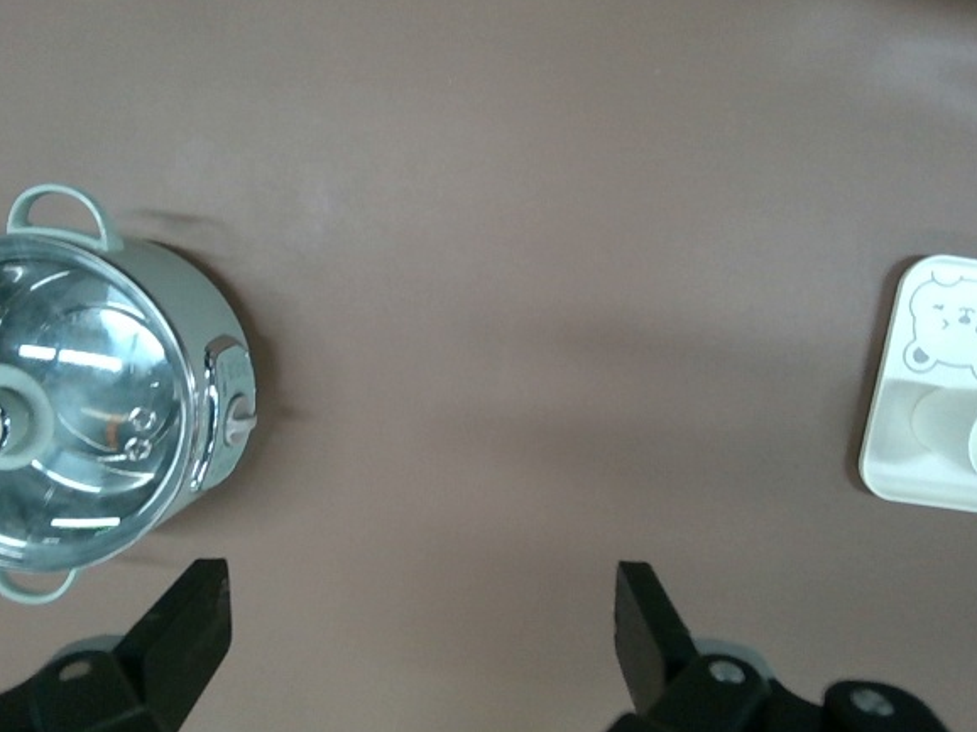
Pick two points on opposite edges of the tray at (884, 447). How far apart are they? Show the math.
Real span ≈ 22.4 cm
Edges: (927, 257), (927, 506)
Apparent span = 506 - 257 = 249 px
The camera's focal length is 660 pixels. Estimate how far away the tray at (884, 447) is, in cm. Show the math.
Depth = focal length · real span / apparent span = 660 · 22.4 / 249 = 59.4 cm
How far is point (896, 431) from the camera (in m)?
0.586
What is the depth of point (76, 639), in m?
0.620
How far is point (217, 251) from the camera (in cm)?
57.6
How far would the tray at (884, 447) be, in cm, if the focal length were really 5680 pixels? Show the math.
Depth = focal length · real span / apparent span = 5680 · 22.4 / 249 = 511.0 cm
